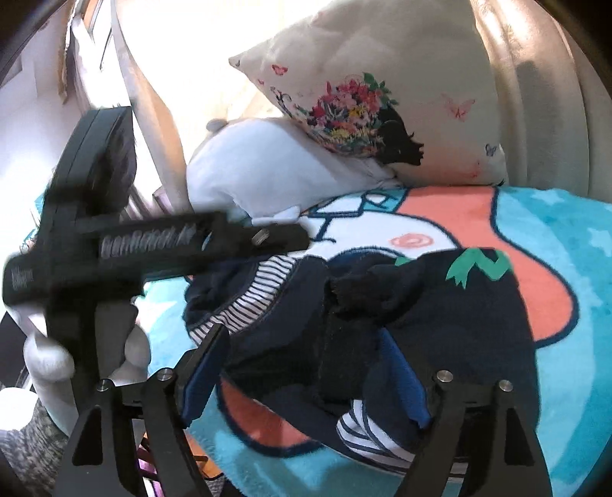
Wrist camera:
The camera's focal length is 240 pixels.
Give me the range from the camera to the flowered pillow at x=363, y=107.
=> 9 inches
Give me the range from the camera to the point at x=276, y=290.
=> 9 inches
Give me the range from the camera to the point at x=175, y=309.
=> 12 inches
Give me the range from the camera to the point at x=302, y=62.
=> 9 inches
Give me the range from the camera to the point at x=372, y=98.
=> 9 inches
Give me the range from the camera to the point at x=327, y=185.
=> 14 inches
